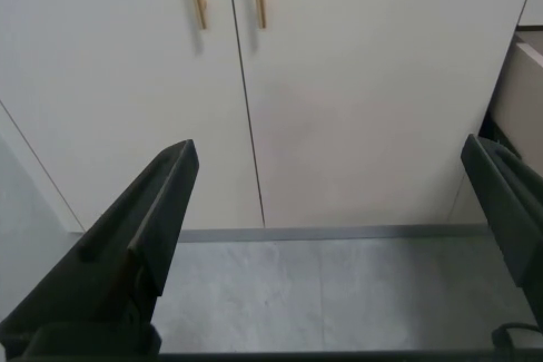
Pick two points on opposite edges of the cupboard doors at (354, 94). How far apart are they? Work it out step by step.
True span ≈ 38.4 cm
Opposite edges: (248, 94), (490, 94)
Span in the image = 490 - 248 = 242 px
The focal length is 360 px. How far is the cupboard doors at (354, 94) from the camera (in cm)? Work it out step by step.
Depth = focal length · true span / span in the image = 360 · 38.4 / 242 = 57.1 cm
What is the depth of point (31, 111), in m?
0.577
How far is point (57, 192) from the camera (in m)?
0.692
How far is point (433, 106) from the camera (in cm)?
58.6
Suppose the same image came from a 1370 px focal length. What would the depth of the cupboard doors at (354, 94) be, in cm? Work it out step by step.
Depth = focal length · true span / span in the image = 1370 · 38.4 / 242 = 217.4 cm
